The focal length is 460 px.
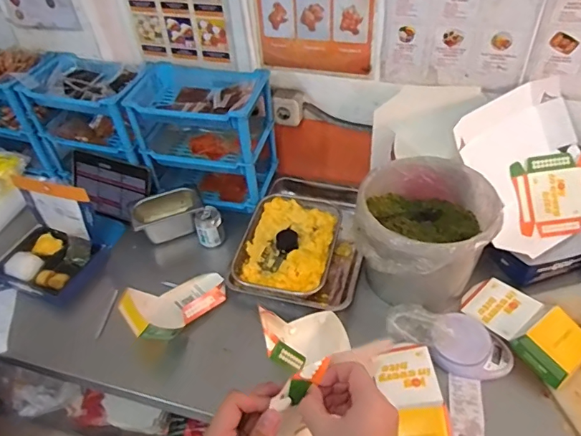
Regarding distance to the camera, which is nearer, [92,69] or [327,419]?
[327,419]

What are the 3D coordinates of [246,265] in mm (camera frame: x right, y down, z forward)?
(-102, 111, 1071)

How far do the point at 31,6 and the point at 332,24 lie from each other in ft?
2.597

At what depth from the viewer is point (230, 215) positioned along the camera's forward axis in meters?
1.187

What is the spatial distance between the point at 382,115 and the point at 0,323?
1.001m

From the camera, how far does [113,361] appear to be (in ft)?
3.940

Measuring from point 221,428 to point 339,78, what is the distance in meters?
0.918

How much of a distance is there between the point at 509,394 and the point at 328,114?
0.747 m

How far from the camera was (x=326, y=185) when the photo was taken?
1.275 m

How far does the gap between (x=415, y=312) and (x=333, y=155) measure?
1.976 ft

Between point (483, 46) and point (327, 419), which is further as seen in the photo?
point (483, 46)

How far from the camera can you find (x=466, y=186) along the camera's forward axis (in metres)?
0.977

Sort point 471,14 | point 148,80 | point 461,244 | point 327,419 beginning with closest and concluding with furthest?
point 327,419
point 461,244
point 471,14
point 148,80

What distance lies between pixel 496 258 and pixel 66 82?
3.739 ft

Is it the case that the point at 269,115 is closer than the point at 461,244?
No

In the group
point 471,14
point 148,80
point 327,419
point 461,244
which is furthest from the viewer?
point 148,80

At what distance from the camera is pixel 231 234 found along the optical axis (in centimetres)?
116.8

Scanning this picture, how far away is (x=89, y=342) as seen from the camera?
1.159 meters

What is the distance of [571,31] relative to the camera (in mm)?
923

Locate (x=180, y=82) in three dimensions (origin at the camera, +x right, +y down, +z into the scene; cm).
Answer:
(-28.5, -35.2, 118.7)

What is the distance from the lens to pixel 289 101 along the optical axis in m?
1.198

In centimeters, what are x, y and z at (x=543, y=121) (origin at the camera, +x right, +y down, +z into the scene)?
(55.4, -21.1, 103.6)

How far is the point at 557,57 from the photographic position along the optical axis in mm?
961
